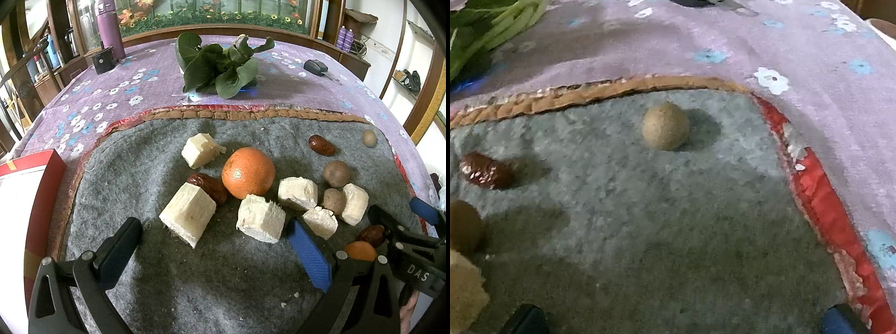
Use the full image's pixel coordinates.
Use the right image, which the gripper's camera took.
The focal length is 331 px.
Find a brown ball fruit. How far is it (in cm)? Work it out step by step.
Location: (666, 127)
Edges: (663, 151), (669, 102)
Apparent size = sqrt((669 - 663)^2 + (151 - 102)^2) = 49 px
Physical size ≈ 2.3 cm
Distance from the camera = focal length * physical size / apparent size = 331 * 2.3 / 49 = 15.5 cm
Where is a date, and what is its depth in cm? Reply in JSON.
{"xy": [487, 171], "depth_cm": 13.7}
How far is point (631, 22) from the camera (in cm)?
26.5
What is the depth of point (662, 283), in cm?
11.9
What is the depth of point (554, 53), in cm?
23.2
